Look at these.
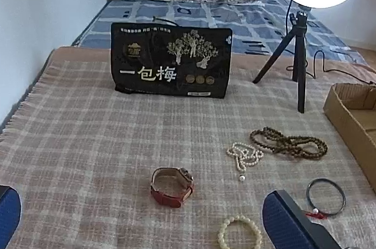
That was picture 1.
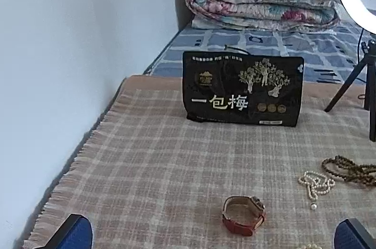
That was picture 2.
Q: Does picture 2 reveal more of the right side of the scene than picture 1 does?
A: No.
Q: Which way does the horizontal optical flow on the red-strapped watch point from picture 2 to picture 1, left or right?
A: Left.
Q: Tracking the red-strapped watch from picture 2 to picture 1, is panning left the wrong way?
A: No.
